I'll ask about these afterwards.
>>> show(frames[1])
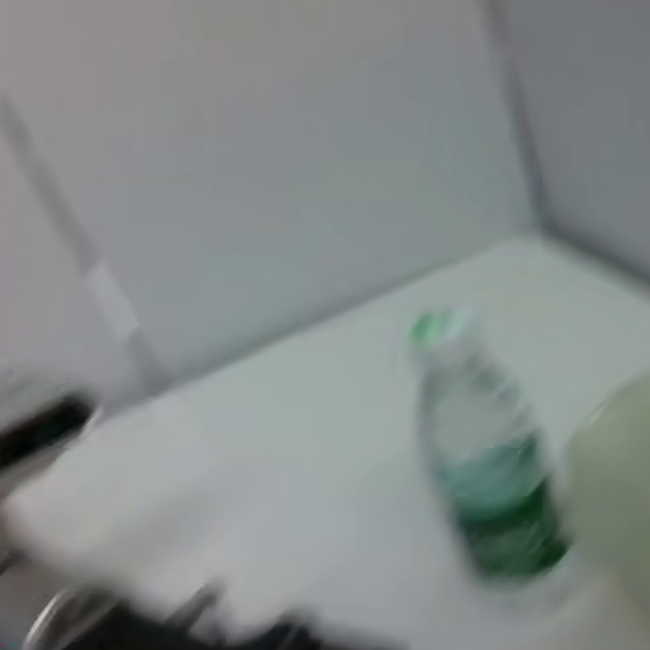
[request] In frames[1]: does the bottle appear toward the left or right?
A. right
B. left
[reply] A
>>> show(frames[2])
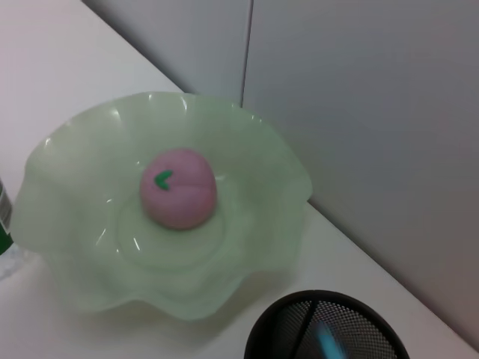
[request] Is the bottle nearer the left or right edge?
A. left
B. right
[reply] A
